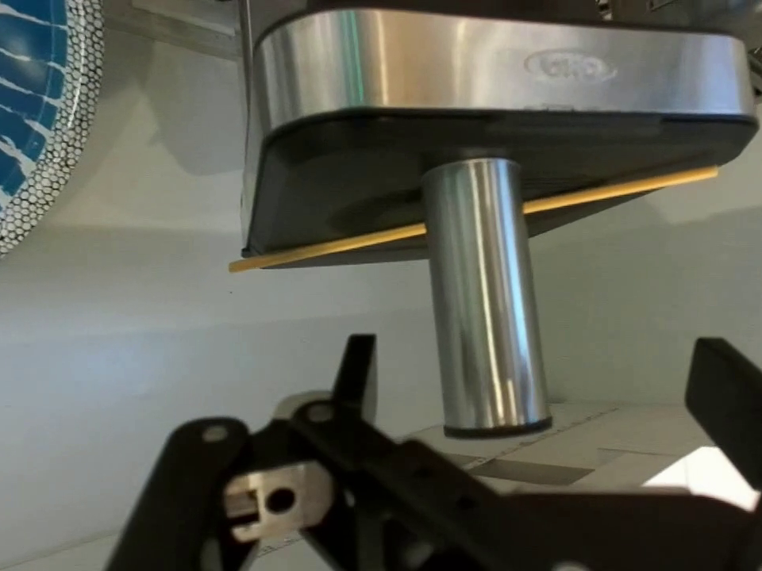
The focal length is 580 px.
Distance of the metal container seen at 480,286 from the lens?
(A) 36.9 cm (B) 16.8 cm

B

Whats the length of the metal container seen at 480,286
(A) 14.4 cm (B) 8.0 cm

B

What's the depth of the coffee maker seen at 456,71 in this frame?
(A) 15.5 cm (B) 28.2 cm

A

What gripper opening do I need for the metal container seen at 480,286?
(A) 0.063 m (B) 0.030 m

B

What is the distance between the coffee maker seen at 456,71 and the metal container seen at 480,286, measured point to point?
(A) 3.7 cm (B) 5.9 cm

B

